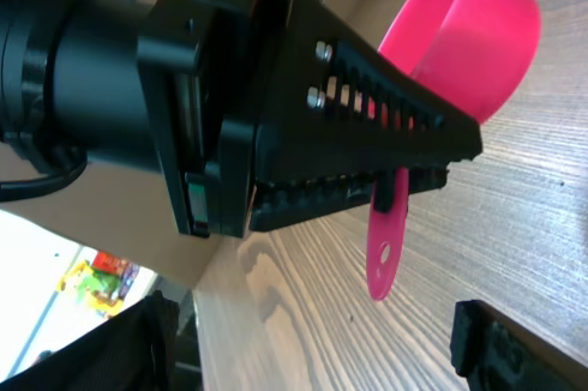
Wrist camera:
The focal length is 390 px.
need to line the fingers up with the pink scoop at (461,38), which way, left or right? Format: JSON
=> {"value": "right"}
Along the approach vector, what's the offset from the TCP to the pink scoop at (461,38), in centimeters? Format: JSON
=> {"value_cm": 8.1}
